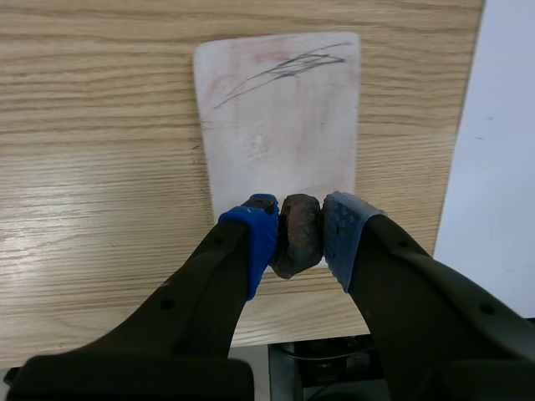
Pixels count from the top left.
Compute the norm of the vector from the rough brown-grey mineral located at (297, 242) to the white streak plate located at (280, 134). Measure in mm.
Answer: 41 mm.
I'm curious how wide the white streak plate located at (280, 134) is. Measure in mm.
Answer: 57 mm.
Please tell me the depth of the rough brown-grey mineral located at (297, 242) as seen from the camera. Measure in mm.
Answer: 127 mm.
